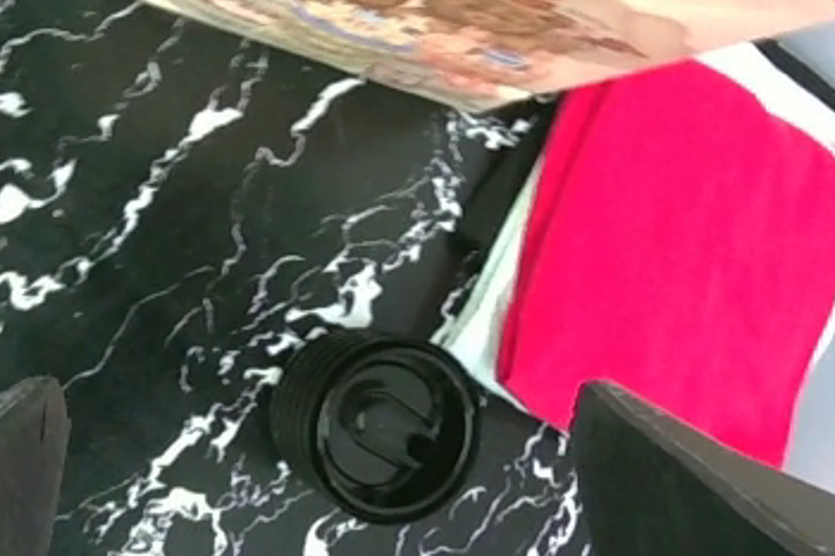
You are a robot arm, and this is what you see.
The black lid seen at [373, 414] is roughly 0.099 meters across.
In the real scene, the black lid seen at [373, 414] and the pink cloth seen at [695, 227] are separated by 0.229 meters, point to point.
